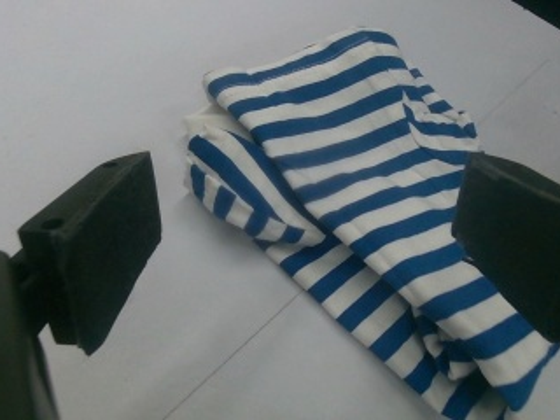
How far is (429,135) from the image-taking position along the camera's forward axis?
8.27 inches

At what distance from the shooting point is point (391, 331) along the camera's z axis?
0.553ft

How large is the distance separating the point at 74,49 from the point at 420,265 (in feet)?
0.798

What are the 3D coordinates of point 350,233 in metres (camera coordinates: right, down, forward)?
(0.031, 0.010, 0.167)

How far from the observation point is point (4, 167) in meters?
0.192

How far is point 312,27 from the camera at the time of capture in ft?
0.966

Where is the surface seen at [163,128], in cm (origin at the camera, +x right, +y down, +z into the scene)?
(-6.8, -4.7, 22.1)

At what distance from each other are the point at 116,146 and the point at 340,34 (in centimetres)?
13.9

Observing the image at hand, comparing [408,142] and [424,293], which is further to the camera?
[408,142]

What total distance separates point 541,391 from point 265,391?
0.432 feet

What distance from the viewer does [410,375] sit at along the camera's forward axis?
0.526 feet

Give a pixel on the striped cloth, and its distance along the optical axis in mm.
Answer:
[366,175], 191 mm

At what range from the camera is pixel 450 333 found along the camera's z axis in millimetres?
145

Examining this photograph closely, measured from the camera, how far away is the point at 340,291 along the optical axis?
7.02 inches

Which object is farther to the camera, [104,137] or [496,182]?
[104,137]

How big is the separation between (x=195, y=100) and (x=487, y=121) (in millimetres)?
205

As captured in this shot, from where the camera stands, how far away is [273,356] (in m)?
0.166

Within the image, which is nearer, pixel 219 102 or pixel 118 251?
pixel 118 251
